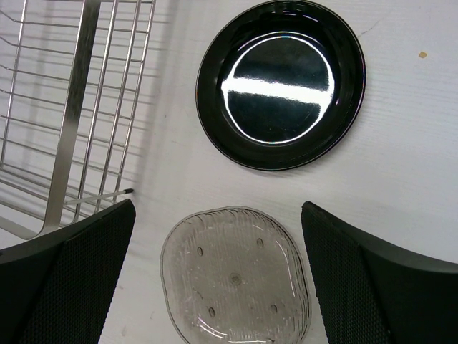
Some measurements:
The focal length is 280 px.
Q1. The pale translucent grey plate seen at 232,274 stays where it is. Does the dish rack seen at 61,141 need to be moved left or right to reach it?
A1. Right

Q2. Is the black plate seen at 282,79 positioned left of the gripper? Write 1 for yes and 0 for no.
A2. 0

Q3. Which way, up or down in the image, would the black plate seen at 282,79 have to slide to end up at the pale translucent grey plate seen at 232,274?
A3. Down

Q4. To get the dish rack seen at 61,141 onto the black plate seen at 282,79, is the required image direction down or up?
A4. Up

